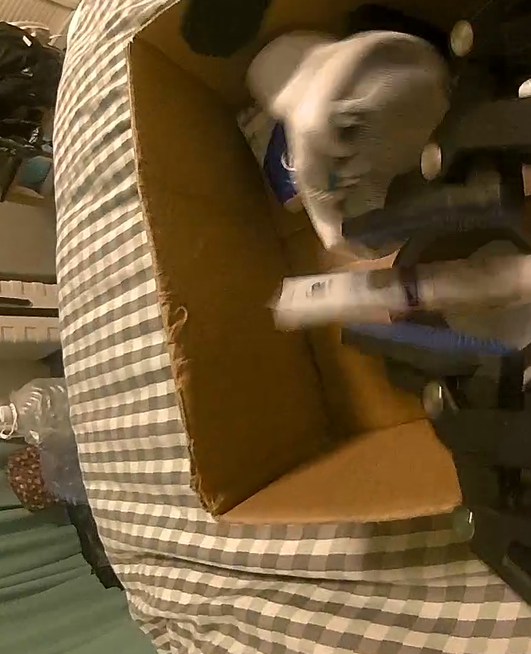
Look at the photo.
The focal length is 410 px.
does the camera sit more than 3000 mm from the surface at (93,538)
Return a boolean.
False
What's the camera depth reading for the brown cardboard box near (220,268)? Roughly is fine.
The camera depth at the brown cardboard box near (220,268) is 174 mm.
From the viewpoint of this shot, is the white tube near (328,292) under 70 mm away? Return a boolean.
False
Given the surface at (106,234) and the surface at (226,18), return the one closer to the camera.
The nearer to the camera, of the surface at (106,234) and the surface at (226,18), is the surface at (226,18).
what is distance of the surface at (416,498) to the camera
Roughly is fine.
The camera's distance to the surface at (416,498) comes out to 100 mm.
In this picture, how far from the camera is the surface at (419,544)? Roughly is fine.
Relative to the camera, the surface at (419,544) sits at a depth of 166 mm.
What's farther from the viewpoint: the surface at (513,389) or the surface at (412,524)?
For the surface at (513,389) versus the surface at (412,524), the deeper object is the surface at (412,524).
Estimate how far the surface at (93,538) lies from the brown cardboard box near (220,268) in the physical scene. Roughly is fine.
As the crow flies, the brown cardboard box near (220,268) to the surface at (93,538) is 1966 mm.
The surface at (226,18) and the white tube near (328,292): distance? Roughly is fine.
The distance separating the surface at (226,18) and the white tube near (328,292) is roughly 97 mm.
